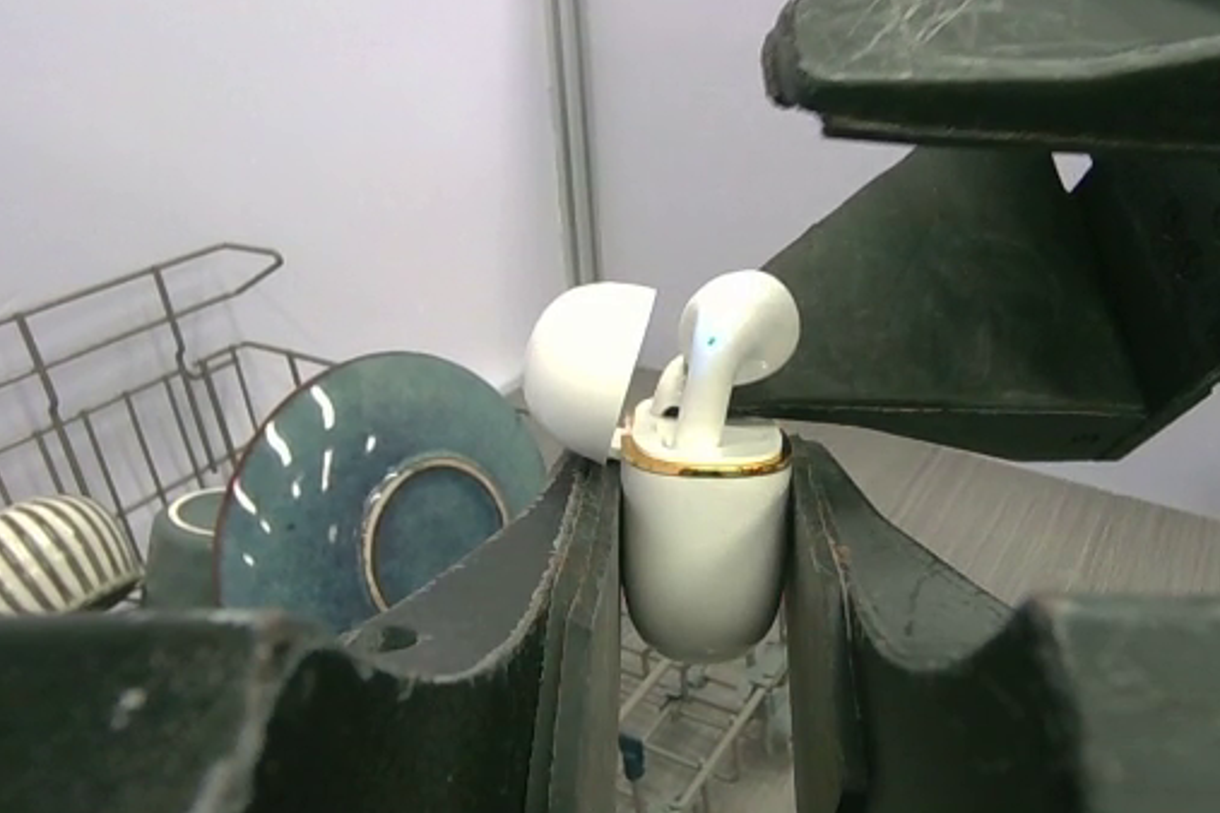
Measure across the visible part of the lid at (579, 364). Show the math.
Real size ≈ 2.1 cm
Edges: (557, 439), (604, 282)
Apparent size = sqrt((604 - 557)^2 + (439 - 282)^2) = 164 px
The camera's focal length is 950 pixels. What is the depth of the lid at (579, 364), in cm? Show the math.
Depth = focal length * real size / apparent size = 950 * 2.1 / 164 = 12.2 cm
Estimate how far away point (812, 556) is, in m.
0.097
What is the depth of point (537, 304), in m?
0.998
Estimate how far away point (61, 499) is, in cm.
55.8
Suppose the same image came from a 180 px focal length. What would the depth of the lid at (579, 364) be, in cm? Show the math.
Depth = focal length * real size / apparent size = 180 * 2.1 / 164 = 2.3 cm
